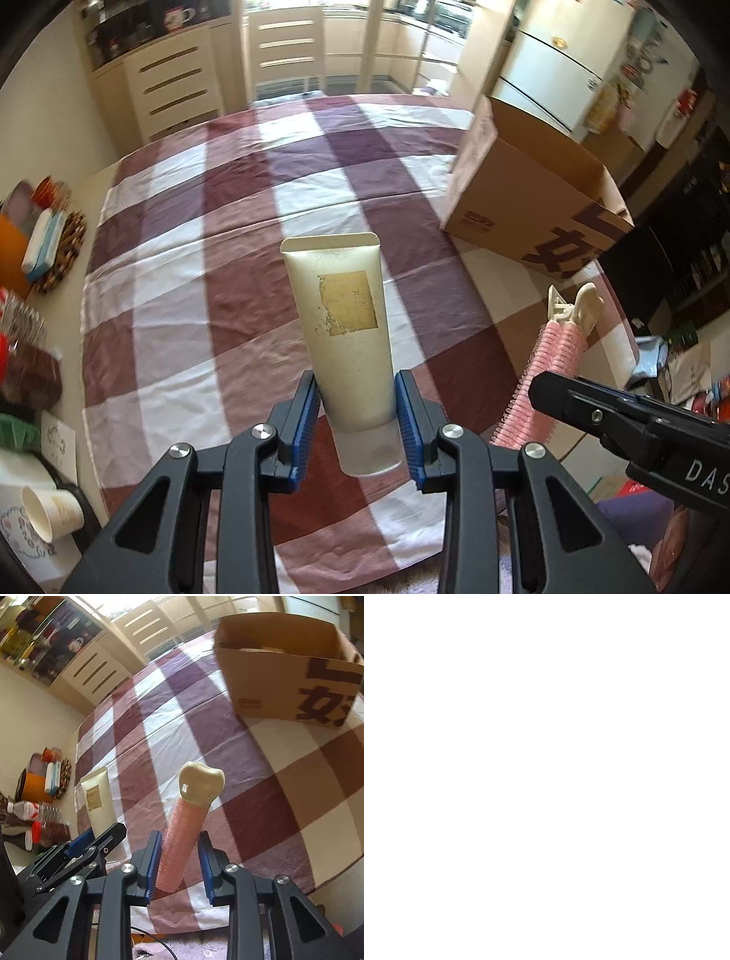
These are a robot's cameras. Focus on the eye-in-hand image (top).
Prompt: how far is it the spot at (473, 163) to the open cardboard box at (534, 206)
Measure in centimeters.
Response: Estimated: 9 centimeters.

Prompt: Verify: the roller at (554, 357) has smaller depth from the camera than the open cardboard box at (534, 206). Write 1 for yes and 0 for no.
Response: 1

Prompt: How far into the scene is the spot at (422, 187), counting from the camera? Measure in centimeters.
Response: Maybe 39 centimeters.

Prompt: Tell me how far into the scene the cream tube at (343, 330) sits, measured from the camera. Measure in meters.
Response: Roughly 0.11 meters from the viewpoint.

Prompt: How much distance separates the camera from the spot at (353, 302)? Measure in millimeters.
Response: The camera is 112 millimeters from the spot at (353, 302).

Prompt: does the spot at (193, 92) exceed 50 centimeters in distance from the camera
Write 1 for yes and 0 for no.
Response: 1

